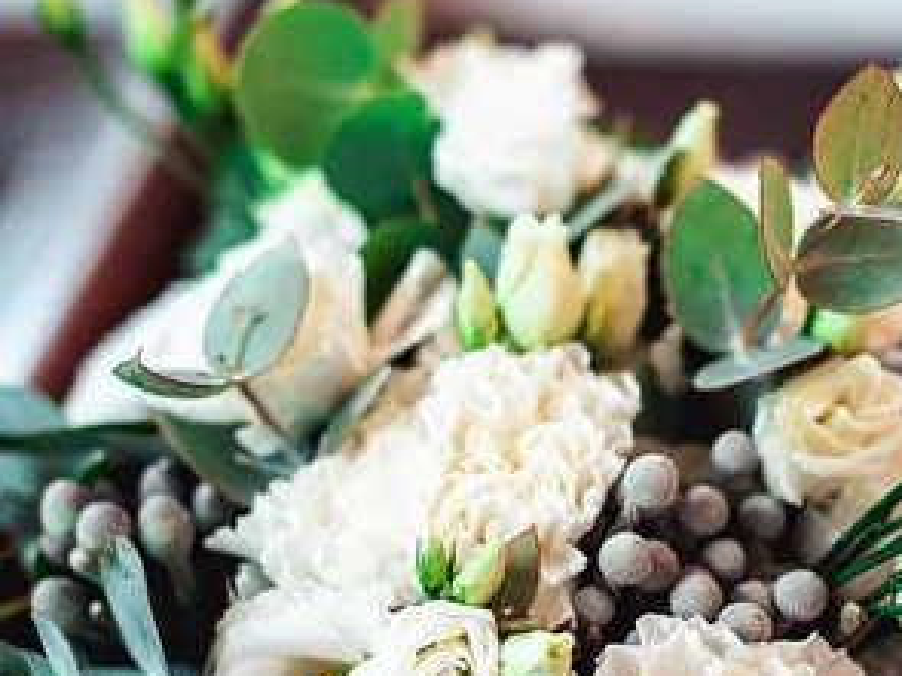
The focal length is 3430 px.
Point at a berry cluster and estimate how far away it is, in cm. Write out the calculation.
Pixel: (695, 549)
Edges: (588, 549), (824, 582)
Size in pixels = √((824 − 588)² + (582 − 549)²) = 238 px
True size ≈ 5.1 cm
Distance = focal length × true size / size in pixels = 3430 × 5.1 / 238 = 73.5 cm
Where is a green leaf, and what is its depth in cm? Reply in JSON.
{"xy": [876, 258], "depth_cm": 73.1}
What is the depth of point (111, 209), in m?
1.179
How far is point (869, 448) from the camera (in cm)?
74.0
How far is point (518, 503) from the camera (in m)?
0.716
